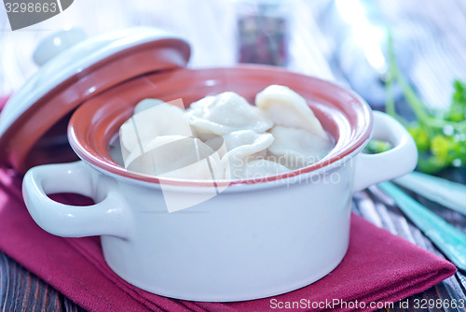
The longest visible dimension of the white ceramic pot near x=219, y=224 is 16 centimetres.
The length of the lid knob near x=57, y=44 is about 3 centimetres.
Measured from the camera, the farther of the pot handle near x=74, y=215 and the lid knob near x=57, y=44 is the lid knob.
